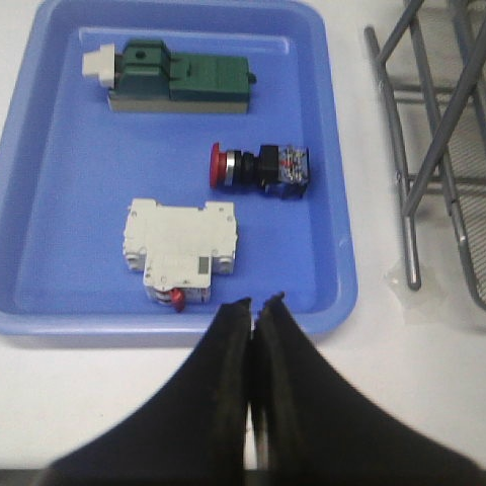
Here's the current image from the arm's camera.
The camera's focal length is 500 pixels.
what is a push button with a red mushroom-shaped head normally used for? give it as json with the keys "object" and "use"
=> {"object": "red mushroom push button", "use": "stopping a machine quickly in an emergency"}
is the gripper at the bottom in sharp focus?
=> no, it's blurry
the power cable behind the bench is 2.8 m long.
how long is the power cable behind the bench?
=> it's 2.8 m long.
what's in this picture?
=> a blue tray on a white surface holds a few electrical-looking parts, with a metal rack at the upper right and dark gripper fingers at the bottom.
The green block near <183, 75> — depth? Tell me briefly.
=> Depth: 0.411 m.
Can you estimate how wide the white breaker near <183, 252> actually is? Tell me briefly.
=> About 0.075 m, judging by the image.
